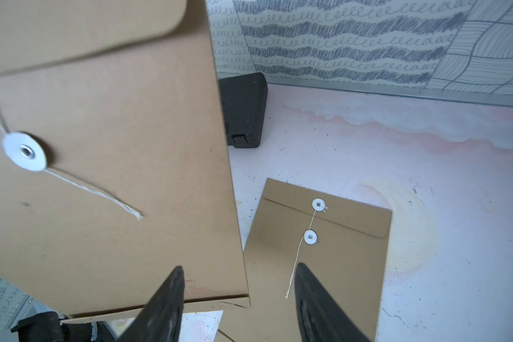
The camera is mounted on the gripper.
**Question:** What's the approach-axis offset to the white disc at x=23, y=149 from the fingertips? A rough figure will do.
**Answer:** 0.04 m

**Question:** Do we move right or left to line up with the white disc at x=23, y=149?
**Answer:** left

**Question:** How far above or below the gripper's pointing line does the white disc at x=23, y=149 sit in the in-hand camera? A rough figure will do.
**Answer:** up: 0.04 m

